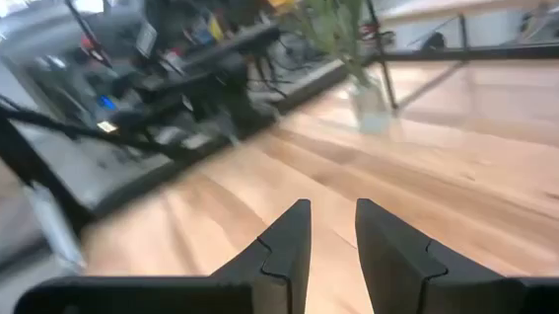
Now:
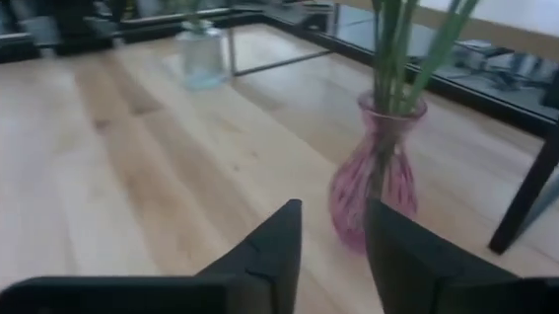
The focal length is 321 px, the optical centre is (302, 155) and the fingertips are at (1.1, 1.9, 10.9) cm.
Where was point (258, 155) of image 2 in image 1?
[480, 161]
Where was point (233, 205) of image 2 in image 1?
[497, 207]
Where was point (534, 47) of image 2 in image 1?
out of view
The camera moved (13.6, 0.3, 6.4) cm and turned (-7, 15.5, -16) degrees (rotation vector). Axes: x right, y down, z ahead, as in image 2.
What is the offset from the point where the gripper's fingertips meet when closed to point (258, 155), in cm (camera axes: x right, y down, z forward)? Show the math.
Same point in image 1: (480, 161)
Lens distortion: small
Without the rotation = (480, 161) rotated by (7, -15.5, 16) degrees = (377, 156)
Disparity in x = 377 - 258 = 119 px
Pixels from centre = 377 - 302 = 75 px
Depth = (focal length * move right - pixels from centre * move ahead) / disparity = (321 * 13.6 - 75 * 6.4) / 119 = (4365.6 - 480) / 119 = 3885.6 / 119 = 32.7 cm
Right of the camera = (x - centre x) * depth / focal length = (258 - 302) * 32.7 / 321 = -4.5 cm
Down from the camera = (y - centre y) * depth / focal length = (155 - 155) * 32.7 / 321 = 0.0 cm
From the fingertips = (right, down, depth) - fingertips = (-4.5, 0.0, 32.7) - (1.1, 1.9, 10.9) = (-5.6, -1.9, 21.8) cm
Between the fingers? no
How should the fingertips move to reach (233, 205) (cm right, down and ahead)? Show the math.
Same point in image 1: (497, 207)
Lens distortion: small
Without the rotation = (497, 207) rotated by (7, -15.5, 16) degrees = (378, 198)
Disparity in x = 378 - 233 = 145 px
Pixels from centre = 378 - 302 = 76 px
Depth = (focal length * move right - pixels from centre * move ahead) / disparity = (321 * 13.6 - 76 * 6.4) / 145 = (4365.6 - 486.4) / 145 = 3879.2 / 145 = 26.8 cm
Right of the camera = (x - centre x) * depth / focal length = (233 - 302) * 26.8 / 321 = -5.8 cm
Down from the camera = (y - centre y) * depth / focal length = (205 - 155) * 26.8 / 321 = 4.2 cm
From the fingertips = (right, down, depth) - fingertips = (-5.8, 4.2, 26.8) - (1.1, 1.9, 10.9) = (-6.9, 2.3, 15.9) cm
Between the fingers? no
